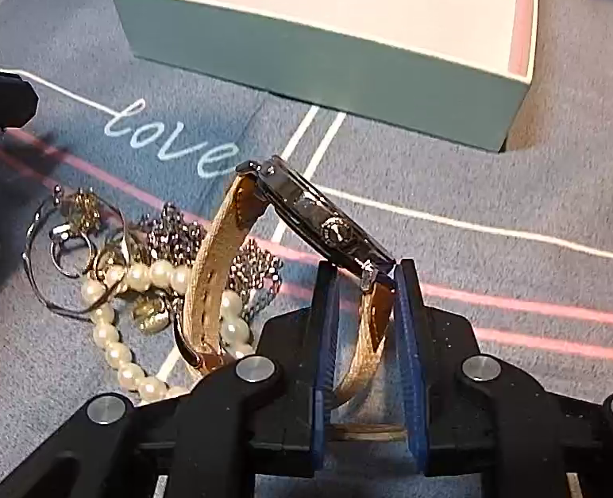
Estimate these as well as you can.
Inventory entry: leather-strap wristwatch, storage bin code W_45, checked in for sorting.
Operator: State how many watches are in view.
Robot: One watch.
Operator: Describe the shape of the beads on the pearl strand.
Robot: The beads are round.
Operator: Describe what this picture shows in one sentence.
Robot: A black gripper with blue-lined jaws holds a watch by its tan strap above a blue-grey patterned cloth, with a pile of jewelry including a pearl bracelet to the left and an open teal box behind.
Operator: Depth of the watch near (314,224) from the viewer?
Robot: Roughly 117 mm
Operator: How far off is pixel (402,33) from the watch near (314,224)?
Robot: Roughly 169 mm
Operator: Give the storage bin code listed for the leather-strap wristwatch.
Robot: The storage bin code is W_45.
